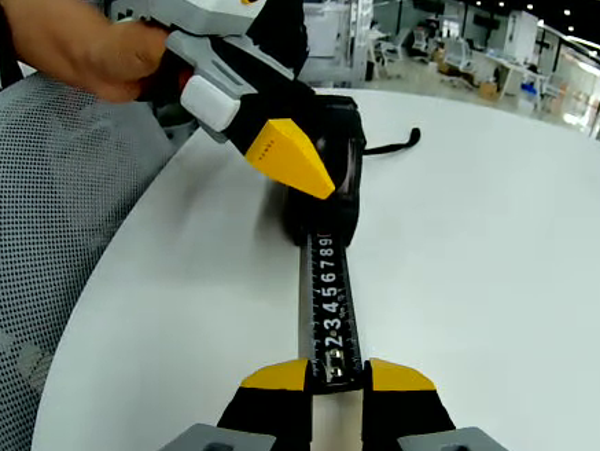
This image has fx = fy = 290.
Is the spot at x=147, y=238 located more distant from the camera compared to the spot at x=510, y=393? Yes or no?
yes
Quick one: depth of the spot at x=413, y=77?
3454 mm
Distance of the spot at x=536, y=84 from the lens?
2826 mm
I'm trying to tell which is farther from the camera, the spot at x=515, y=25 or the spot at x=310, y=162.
the spot at x=515, y=25
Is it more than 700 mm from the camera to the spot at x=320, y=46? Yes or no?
yes
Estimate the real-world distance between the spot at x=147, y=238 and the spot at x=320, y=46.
1111 mm
